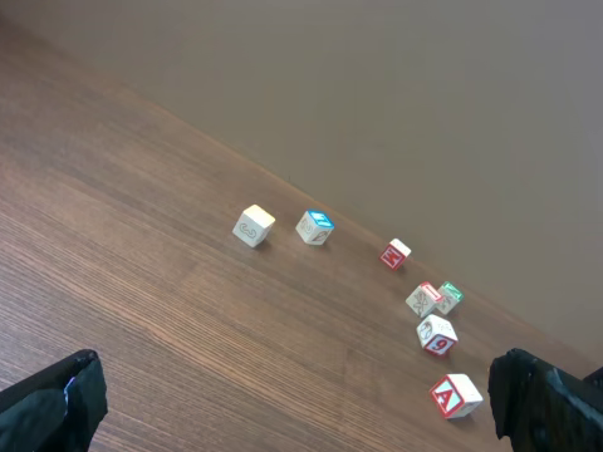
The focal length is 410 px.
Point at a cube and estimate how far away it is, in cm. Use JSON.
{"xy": [456, 396], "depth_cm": 37.8}
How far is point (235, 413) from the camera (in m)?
0.275
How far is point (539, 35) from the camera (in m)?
0.499
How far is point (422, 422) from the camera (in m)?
0.364
